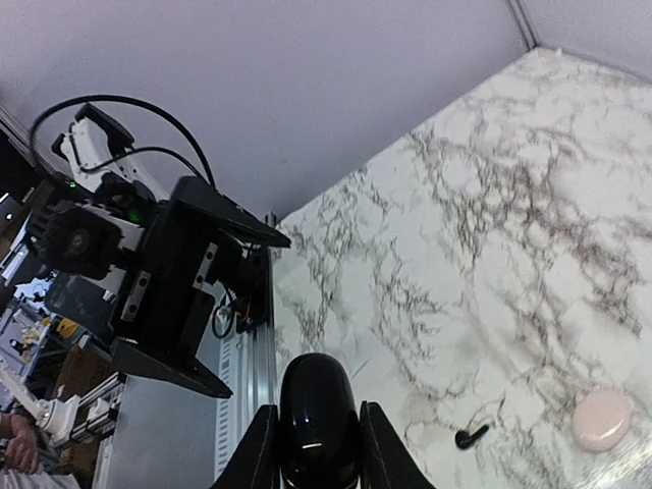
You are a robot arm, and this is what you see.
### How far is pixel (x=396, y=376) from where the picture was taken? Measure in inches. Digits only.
13.6

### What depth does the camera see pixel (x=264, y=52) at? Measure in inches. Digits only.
23.5

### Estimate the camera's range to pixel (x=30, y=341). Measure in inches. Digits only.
93.1

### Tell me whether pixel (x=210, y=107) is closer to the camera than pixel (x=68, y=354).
yes

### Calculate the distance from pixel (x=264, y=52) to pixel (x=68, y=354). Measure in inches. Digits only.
114.0

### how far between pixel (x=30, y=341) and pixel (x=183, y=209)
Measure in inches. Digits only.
135.4

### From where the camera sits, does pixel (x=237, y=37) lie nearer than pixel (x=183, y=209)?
no

